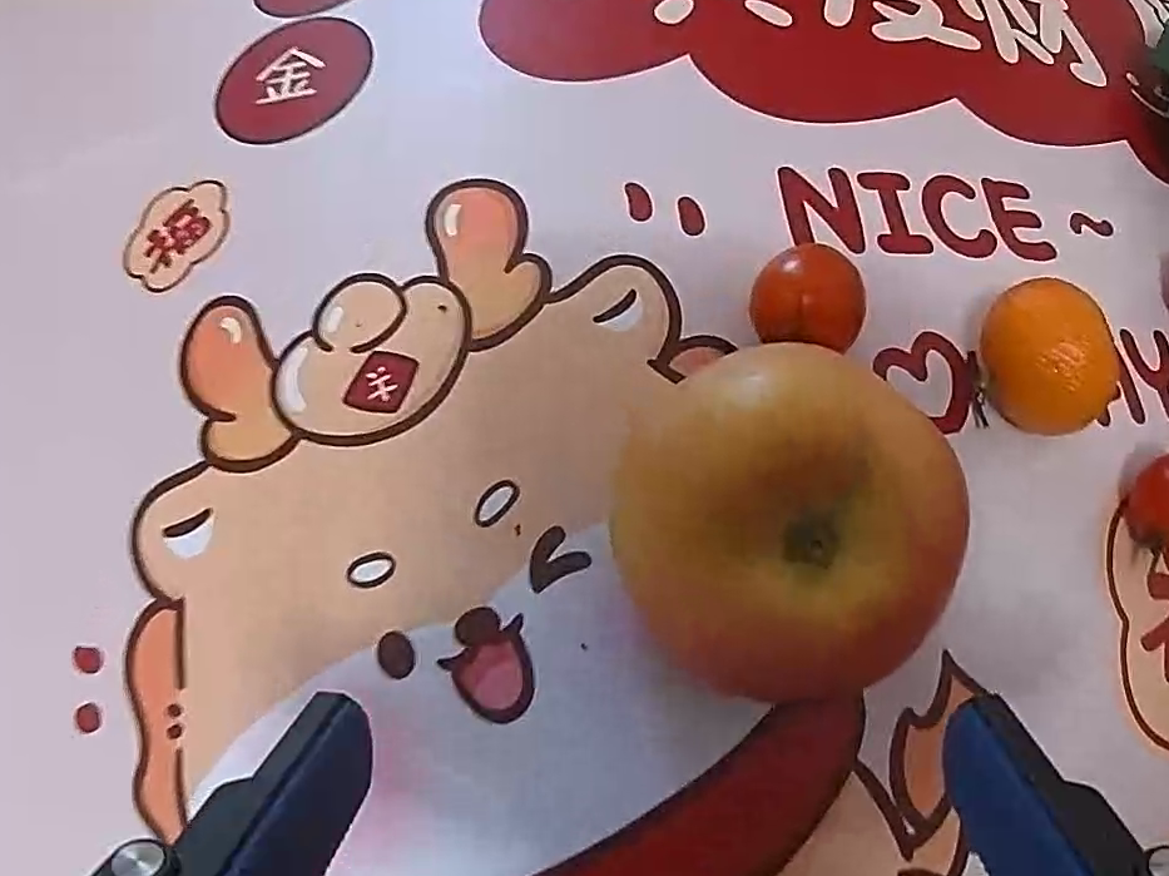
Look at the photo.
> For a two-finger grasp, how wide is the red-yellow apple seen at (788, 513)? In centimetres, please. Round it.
6 centimetres
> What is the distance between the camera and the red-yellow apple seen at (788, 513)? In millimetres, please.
120 millimetres
